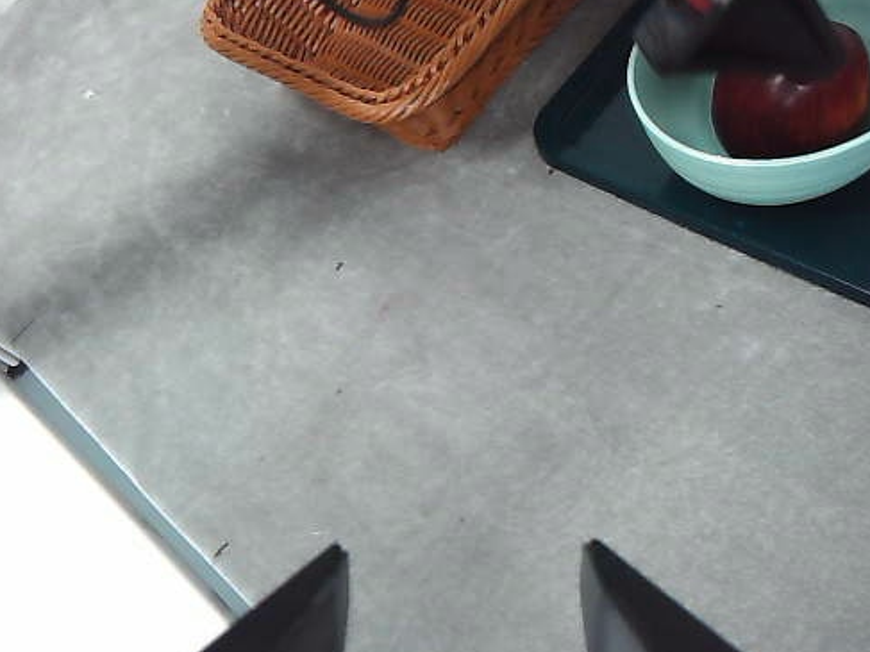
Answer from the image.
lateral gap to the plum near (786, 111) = 12.9 centimeters to the right
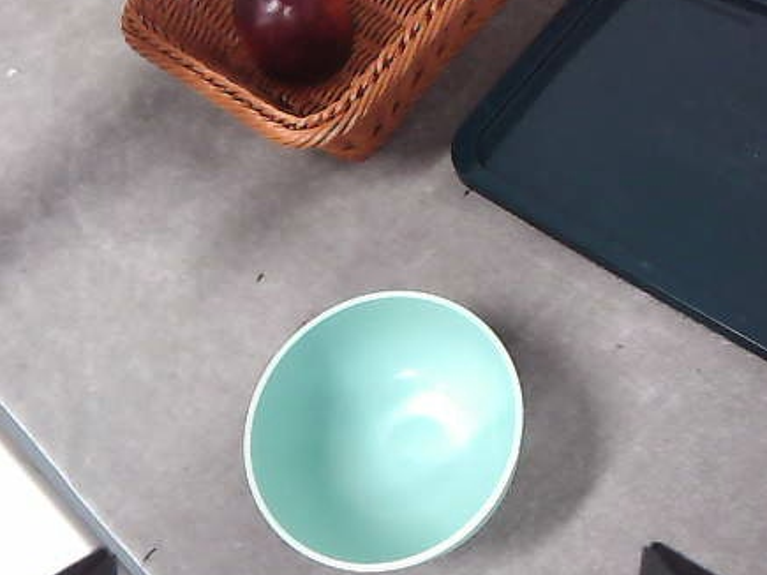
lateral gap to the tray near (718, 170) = 15.8 centimeters to the right
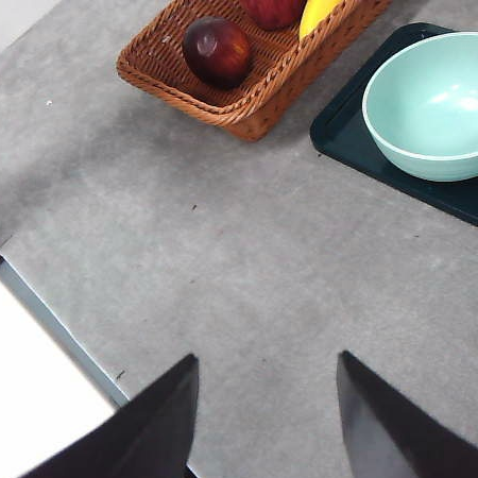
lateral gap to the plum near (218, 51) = 4.5 centimeters to the left
